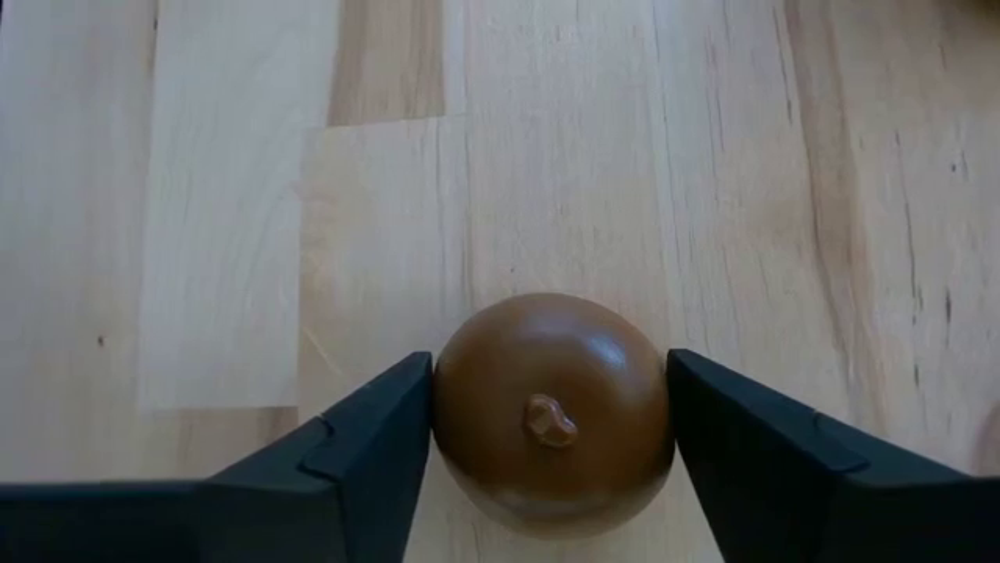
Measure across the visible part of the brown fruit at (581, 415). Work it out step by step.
True size ≈ 4.2 cm
Edge pixels: (433, 415), (667, 415)
Size in the image = 667 - 433 = 234 px
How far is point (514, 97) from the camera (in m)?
0.121
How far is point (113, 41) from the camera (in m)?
0.138
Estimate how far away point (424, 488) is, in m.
0.112
